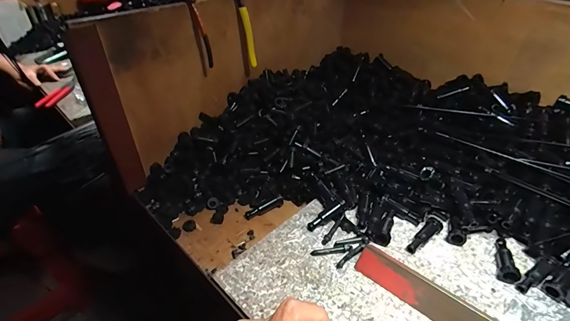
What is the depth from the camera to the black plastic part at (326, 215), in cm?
49.6
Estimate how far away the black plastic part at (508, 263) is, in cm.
43.6
